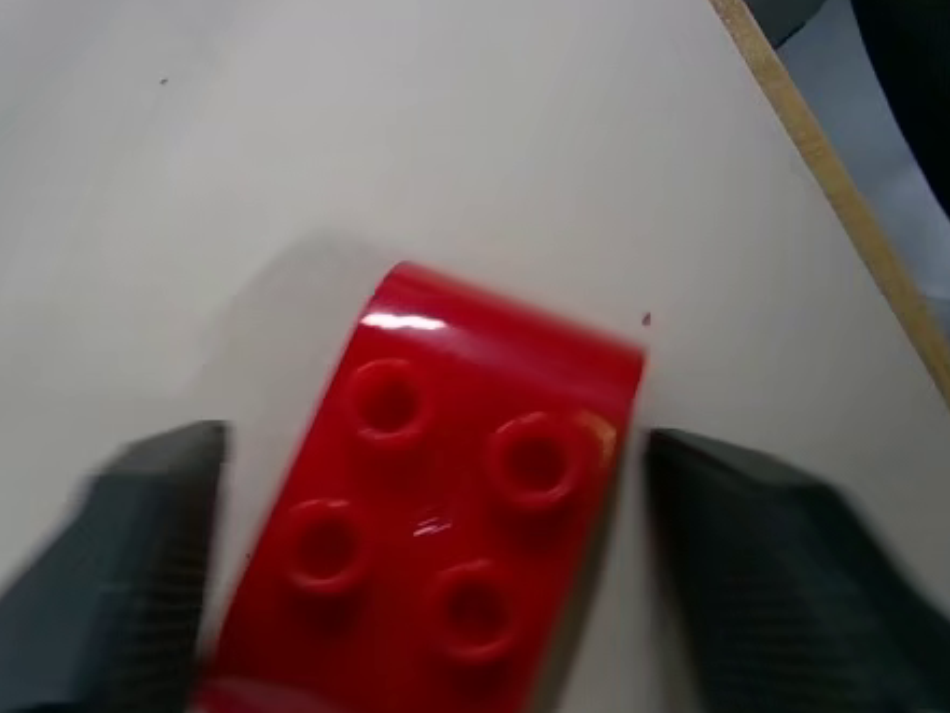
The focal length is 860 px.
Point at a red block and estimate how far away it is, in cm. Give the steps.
Pixel: (429, 539)
Edge pixels: (277, 494), (567, 605)
Size in pixels = sqrt((567 - 277)^2 + (605 - 494)^2) = 311 px
Real size ≈ 3.2 cm
Depth = focal length * real size / size in pixels = 860 * 3.2 / 311 = 8.8 cm
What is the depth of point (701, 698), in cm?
8.8
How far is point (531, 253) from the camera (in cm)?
10.8
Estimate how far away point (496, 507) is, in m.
0.085
